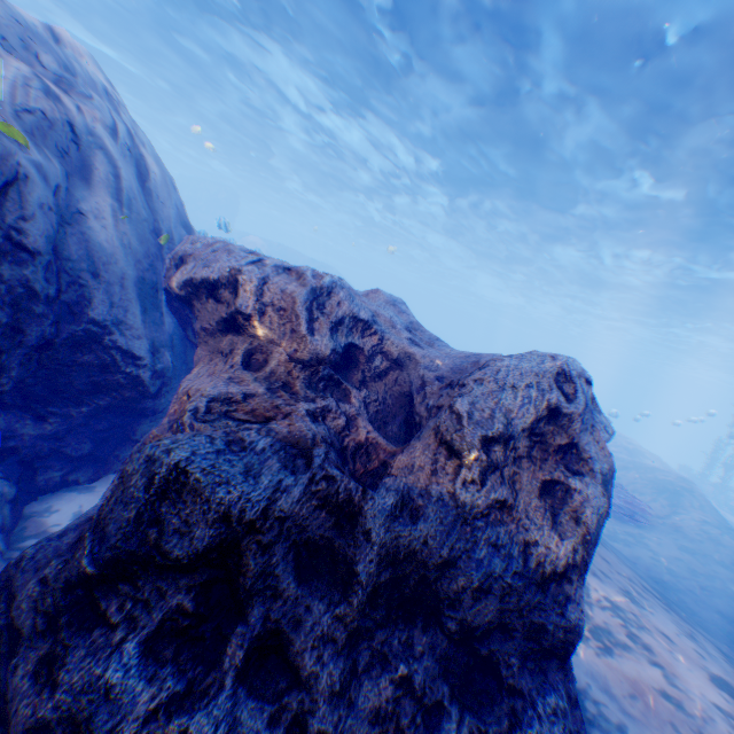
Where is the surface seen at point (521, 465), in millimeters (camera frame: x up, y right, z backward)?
(-815, 1282, -3051)

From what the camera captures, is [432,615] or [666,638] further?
[666,638]

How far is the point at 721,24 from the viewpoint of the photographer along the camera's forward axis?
870 cm

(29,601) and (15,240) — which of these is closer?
(29,601)

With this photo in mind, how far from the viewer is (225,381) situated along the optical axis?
10.9ft

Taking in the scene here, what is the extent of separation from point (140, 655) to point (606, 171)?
20598 mm

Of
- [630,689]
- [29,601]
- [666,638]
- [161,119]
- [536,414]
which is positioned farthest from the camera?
[161,119]

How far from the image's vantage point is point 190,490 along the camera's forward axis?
2160 millimetres

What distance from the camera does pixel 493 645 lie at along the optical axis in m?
2.59

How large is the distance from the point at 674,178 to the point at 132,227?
18983mm

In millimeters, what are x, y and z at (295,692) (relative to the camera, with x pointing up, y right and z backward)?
(-1926, -425, -2174)

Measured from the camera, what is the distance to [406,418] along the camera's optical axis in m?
3.89

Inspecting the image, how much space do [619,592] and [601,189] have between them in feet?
60.1

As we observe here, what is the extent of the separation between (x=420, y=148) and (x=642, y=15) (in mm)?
12105

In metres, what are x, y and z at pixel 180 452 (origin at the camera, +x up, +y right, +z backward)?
(-0.52, -1.13, -2.22)

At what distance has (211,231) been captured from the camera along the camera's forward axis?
41.5 meters

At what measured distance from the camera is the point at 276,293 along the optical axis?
12.2 feet

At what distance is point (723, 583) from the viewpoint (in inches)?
350

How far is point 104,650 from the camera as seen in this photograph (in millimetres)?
2002

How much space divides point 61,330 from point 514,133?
709 inches

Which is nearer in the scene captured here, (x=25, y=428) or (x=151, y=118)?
(x=25, y=428)

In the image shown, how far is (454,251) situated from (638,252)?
1897 cm

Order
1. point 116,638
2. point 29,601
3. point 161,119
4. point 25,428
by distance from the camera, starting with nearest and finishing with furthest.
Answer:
point 116,638 < point 29,601 < point 25,428 < point 161,119
